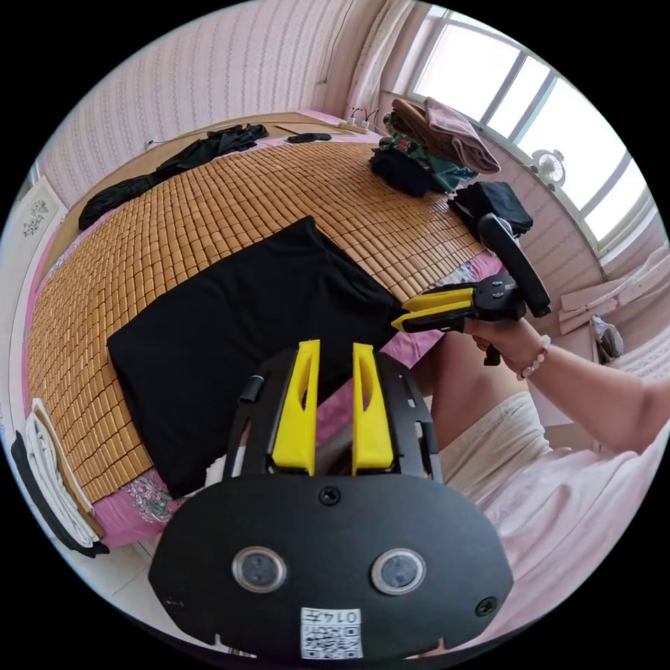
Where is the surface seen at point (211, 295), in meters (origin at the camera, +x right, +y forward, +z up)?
(-0.230, 0.310, 0.084)

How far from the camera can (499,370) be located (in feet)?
0.986

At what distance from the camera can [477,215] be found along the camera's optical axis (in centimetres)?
56.0

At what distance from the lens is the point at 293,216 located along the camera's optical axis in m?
0.441

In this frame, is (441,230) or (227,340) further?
(441,230)

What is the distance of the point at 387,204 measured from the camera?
1.751 ft

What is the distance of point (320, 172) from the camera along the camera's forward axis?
0.547m

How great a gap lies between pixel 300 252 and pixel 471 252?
0.586 meters

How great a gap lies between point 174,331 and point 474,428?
0.530 m

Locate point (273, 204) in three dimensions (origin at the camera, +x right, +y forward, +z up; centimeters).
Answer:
(-17.5, 44.7, 37.6)

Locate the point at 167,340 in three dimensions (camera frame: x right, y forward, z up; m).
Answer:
(-0.290, 0.261, 0.001)

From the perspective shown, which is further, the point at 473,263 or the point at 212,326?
the point at 473,263

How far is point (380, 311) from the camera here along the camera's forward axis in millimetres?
360

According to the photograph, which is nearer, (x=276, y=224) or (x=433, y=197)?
(x=276, y=224)

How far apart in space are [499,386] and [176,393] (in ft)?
1.805

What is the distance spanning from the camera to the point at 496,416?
0.240 meters

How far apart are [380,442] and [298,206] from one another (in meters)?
0.584

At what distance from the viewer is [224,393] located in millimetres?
263

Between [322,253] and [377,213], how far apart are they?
27.7 centimetres

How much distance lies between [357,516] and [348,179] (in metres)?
0.811

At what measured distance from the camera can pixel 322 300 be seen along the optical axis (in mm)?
346

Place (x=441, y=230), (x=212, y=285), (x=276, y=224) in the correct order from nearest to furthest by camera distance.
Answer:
(x=212, y=285) < (x=276, y=224) < (x=441, y=230)

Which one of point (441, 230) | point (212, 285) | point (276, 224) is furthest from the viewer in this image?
point (441, 230)
